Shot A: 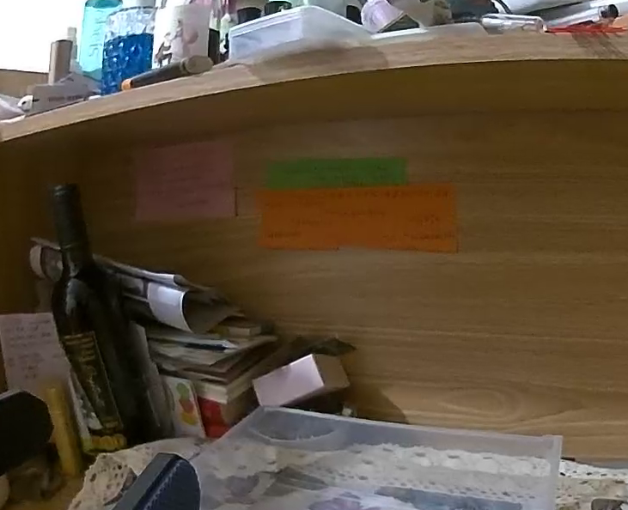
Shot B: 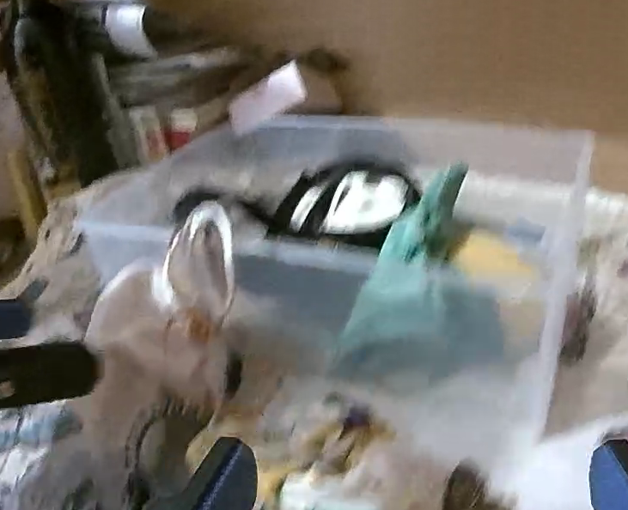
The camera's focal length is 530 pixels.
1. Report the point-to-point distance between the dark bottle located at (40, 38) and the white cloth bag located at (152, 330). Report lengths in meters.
0.305 meters
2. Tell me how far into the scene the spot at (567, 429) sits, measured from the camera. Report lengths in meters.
0.189 meters
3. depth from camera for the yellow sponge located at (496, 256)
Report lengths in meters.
0.223 meters
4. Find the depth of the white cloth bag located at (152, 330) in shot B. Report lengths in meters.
0.200 meters
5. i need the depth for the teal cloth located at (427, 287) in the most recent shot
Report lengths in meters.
0.181 meters
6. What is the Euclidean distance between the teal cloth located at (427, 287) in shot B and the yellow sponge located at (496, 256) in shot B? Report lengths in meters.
0.059 meters
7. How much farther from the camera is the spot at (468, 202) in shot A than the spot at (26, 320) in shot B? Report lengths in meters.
0.236 meters
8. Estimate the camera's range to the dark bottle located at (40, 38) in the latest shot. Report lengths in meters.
0.360 meters
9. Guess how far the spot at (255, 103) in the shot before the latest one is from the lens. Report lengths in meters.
0.379 meters
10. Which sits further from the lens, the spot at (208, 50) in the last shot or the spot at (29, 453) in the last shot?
The spot at (208, 50) in the last shot
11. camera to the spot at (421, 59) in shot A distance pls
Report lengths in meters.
0.262 meters
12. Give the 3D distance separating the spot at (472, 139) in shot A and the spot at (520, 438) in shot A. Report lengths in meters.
0.267 meters
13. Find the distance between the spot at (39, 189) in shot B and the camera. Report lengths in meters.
0.464 meters
